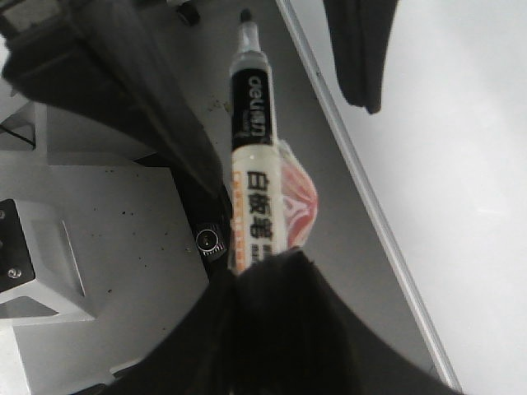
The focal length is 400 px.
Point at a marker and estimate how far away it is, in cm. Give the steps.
Location: (254, 164)
Endpoints: (232, 141), (278, 141)
Span in the image = 278 - 232 = 46 px
Physical span ≈ 1.6 cm
Depth = focal length · physical span / span in the image = 400 · 1.6 / 46 = 13.9 cm
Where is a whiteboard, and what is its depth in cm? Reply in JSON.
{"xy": [461, 164], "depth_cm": 32.6}
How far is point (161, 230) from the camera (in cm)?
80.4
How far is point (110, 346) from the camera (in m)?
0.548
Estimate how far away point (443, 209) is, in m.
0.350
